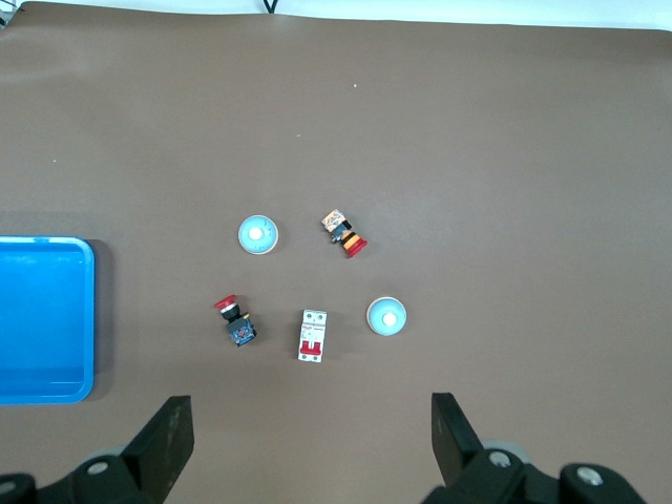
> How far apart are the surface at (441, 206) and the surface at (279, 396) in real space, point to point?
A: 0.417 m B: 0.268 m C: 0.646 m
A
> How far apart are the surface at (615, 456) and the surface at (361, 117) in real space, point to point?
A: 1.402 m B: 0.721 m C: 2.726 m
B
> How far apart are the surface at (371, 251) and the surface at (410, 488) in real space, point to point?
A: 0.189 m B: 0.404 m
B
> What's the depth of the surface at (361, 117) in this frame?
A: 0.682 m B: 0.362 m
A
